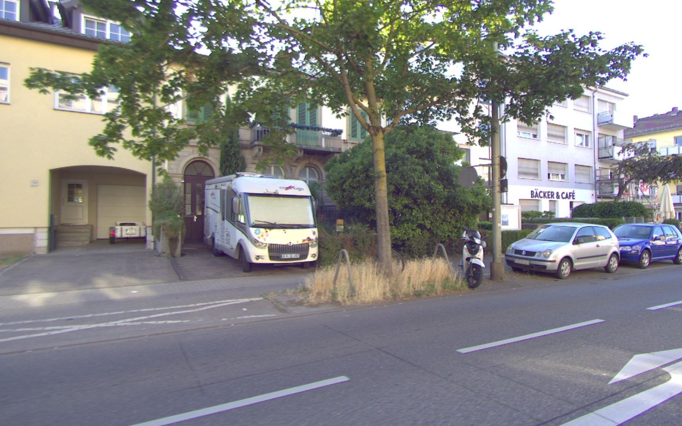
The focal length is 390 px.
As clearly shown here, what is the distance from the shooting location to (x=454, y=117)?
984 cm

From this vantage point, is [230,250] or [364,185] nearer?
[230,250]

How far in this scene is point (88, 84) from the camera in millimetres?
6906

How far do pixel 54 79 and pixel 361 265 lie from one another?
6.53 metres

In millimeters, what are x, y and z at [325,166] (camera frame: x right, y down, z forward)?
(-617, -1876, 16488)

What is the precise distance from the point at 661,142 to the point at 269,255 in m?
55.3

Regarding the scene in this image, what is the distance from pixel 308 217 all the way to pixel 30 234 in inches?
411

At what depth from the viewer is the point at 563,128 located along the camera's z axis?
30043 mm

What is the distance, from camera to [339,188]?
13846 millimetres

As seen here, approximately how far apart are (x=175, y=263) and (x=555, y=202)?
27.7 meters

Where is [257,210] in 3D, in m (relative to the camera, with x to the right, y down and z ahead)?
(-2.36, -0.07, 11.25)

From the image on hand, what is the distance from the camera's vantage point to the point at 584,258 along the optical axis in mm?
11042

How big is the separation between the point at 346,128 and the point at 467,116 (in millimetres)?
11297

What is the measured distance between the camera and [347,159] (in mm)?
14125

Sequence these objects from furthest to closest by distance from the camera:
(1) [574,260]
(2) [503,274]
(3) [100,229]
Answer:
(3) [100,229] > (1) [574,260] > (2) [503,274]

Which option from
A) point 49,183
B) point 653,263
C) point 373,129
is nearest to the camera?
point 373,129

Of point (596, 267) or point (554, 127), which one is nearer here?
point (596, 267)

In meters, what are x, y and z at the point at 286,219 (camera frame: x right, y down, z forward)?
(-1.59, 0.18, 11.54)

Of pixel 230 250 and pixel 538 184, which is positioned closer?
pixel 230 250

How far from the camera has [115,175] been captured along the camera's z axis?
20345mm

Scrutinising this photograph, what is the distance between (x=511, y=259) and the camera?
11.1m

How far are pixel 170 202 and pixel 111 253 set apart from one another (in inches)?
103

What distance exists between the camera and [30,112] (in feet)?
47.2
